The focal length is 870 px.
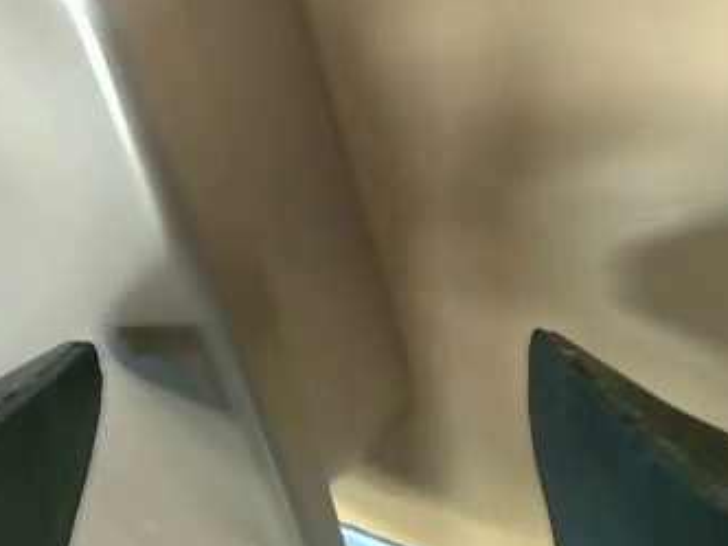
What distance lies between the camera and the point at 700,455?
0.304 ft

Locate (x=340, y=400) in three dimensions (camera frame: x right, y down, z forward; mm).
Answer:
(-5, 28, 193)

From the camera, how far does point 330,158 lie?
0.180 meters

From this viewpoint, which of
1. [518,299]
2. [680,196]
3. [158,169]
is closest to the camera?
[158,169]

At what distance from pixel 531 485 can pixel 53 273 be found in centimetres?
11.5

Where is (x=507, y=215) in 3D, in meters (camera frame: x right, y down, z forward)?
(0.027, -0.011, 0.161)

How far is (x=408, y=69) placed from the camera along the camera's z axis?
159 millimetres

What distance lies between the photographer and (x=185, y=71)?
114 mm

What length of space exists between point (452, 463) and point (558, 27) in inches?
4.60

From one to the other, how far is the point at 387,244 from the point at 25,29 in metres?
0.096

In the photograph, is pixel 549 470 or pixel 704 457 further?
pixel 549 470

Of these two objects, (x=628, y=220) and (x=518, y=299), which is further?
(x=518, y=299)

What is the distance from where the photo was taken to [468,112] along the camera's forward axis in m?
0.156

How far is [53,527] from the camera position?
0.406 feet

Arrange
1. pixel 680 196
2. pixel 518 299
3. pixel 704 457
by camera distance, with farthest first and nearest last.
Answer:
pixel 518 299 → pixel 680 196 → pixel 704 457

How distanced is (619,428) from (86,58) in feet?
0.259

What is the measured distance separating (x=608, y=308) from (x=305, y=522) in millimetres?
66

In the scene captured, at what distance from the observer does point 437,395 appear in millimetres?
204

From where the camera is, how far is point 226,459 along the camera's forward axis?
0.481 feet

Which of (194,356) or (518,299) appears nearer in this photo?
(194,356)

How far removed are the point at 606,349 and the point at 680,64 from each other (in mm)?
58

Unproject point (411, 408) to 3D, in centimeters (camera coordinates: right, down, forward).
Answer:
(1.1, 3.3, 21.5)

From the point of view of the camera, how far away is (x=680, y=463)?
0.294 ft
